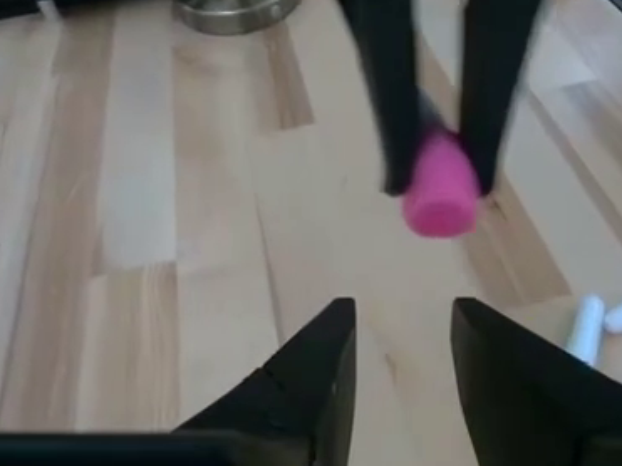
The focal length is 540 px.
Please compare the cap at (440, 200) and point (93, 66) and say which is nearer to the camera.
The cap at (440, 200)
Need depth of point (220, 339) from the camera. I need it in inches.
Around 9.8 inches
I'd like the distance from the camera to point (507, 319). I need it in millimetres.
Around 92 millimetres
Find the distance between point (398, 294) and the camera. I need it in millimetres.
Around 248 millimetres
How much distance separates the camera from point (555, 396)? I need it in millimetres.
Around 64 millimetres
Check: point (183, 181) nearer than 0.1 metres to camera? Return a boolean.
False
